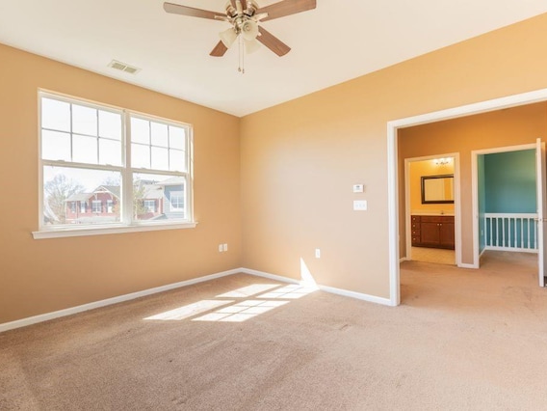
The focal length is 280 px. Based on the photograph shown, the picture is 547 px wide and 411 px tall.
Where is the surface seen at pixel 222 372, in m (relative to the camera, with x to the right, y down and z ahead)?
(-0.38, 1.24, 2.05)

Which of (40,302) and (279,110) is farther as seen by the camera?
(279,110)

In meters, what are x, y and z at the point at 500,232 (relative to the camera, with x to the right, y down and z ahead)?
(5.69, 0.69, 6.93)

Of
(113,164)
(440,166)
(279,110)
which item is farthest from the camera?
(440,166)

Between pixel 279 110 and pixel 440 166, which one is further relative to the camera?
pixel 440 166

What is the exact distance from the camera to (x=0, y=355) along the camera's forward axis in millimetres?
2319

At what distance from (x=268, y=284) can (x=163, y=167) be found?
2.38 m

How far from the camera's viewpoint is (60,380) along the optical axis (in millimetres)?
1979

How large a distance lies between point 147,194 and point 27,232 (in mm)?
1383

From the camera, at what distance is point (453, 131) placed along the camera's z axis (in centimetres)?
529

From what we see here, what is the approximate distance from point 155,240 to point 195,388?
248 cm

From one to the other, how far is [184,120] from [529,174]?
792 cm

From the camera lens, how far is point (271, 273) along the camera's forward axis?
4.66m

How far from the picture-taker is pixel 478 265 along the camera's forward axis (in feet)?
16.6

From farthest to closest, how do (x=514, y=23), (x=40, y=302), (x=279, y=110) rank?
(x=279, y=110) > (x=40, y=302) > (x=514, y=23)

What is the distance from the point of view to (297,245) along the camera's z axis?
4.29 meters

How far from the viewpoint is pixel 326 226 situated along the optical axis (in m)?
3.91

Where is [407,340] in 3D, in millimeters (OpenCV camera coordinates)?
(1201, 1203, 2471)

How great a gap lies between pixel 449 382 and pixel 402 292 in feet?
6.35

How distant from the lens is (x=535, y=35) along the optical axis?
2427 millimetres

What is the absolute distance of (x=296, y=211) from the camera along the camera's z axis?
169 inches

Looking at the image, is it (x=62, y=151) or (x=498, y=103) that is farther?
(x=62, y=151)

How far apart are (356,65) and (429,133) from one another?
317 centimetres
